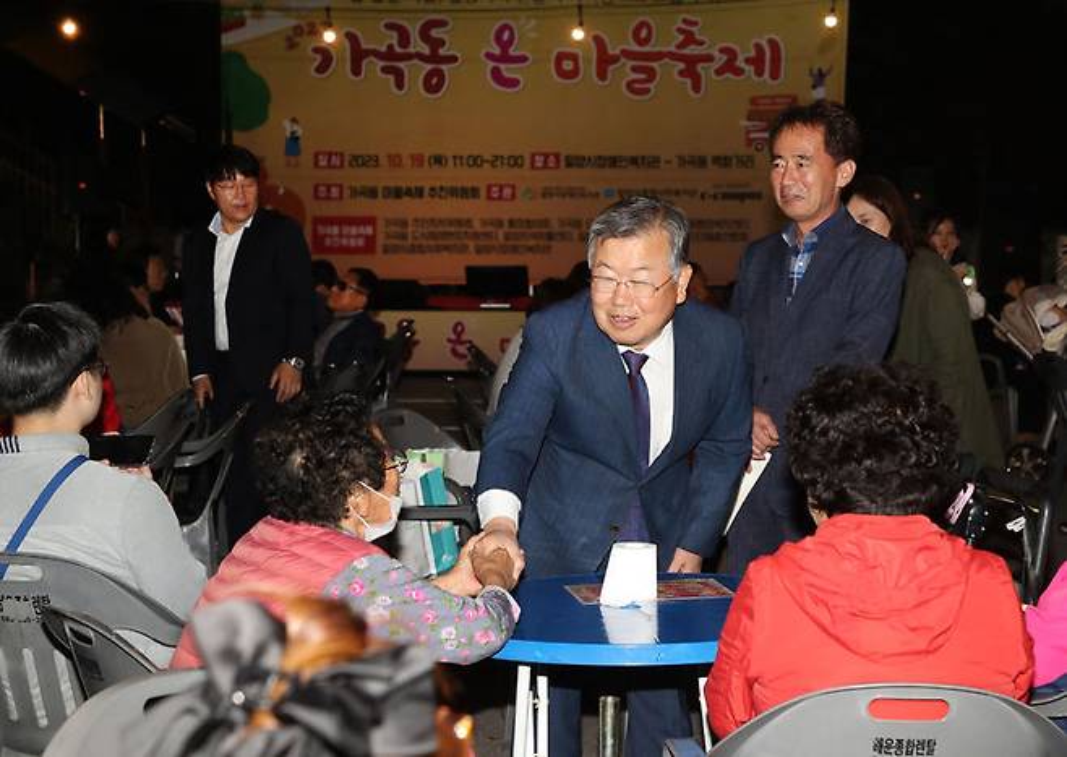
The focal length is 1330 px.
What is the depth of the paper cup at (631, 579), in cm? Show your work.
Edges: (627, 542), (627, 607)
Real size ≈ 13.3 cm
Apparent size = 607 − 542 = 65 px
Distance from the camera = focal length × real size ÷ apparent size = 1330 × 13.3 ÷ 65 = 272.1 cm
